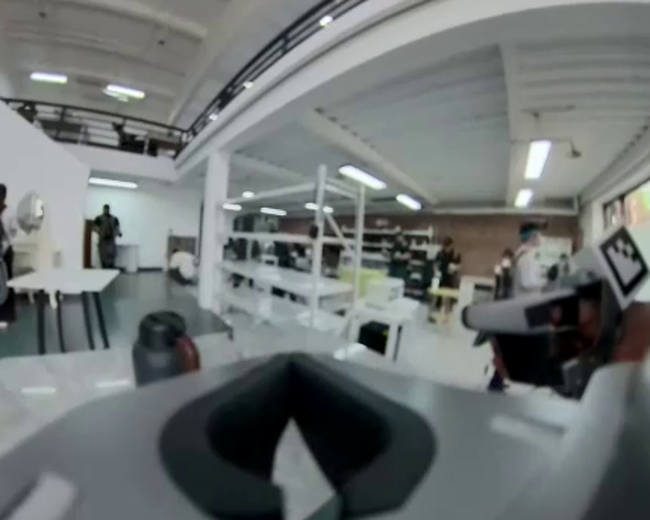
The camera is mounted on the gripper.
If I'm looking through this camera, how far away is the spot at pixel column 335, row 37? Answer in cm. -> Roughly 123 cm.
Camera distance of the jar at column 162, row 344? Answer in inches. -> Roughly 14 in.
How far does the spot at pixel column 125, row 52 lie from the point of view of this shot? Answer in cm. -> Roughly 318 cm.
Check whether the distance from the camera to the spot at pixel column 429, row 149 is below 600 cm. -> Yes.
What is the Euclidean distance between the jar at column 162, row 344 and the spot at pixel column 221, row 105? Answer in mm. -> Roughly 4485 mm.
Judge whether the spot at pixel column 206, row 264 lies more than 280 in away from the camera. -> No.
